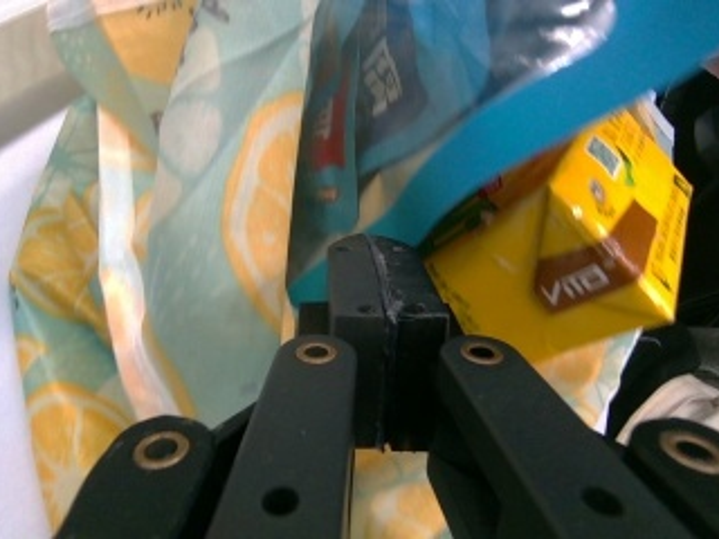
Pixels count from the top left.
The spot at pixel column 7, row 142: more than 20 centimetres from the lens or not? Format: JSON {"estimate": false}
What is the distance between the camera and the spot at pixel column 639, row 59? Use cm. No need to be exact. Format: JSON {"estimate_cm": 6}
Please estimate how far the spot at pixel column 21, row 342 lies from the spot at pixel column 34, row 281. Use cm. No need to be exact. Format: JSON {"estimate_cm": 2}
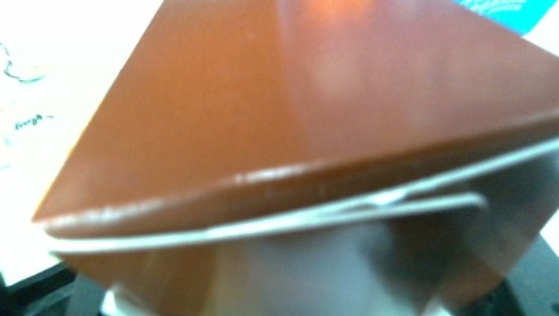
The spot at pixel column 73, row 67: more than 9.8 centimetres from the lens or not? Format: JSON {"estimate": true}
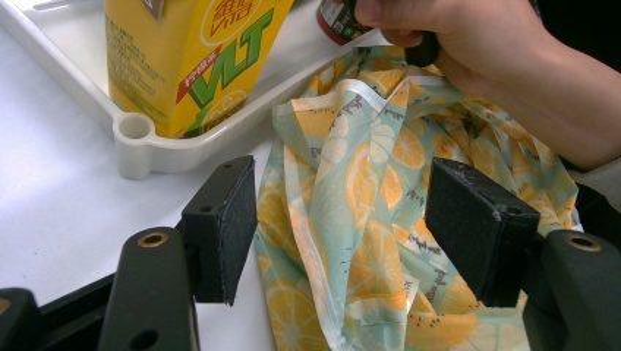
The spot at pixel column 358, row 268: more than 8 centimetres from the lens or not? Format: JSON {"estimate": true}
